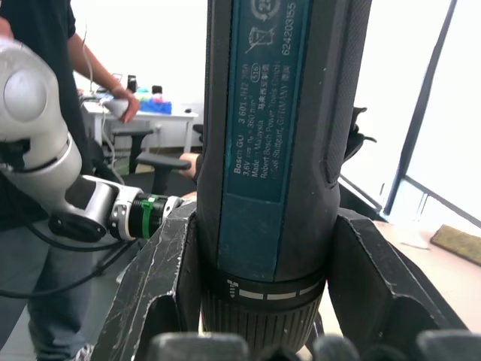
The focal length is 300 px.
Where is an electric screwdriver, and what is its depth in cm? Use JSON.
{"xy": [282, 67], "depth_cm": 5.9}
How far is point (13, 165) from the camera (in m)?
0.274
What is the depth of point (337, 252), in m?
0.080
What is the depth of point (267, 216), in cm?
6.8
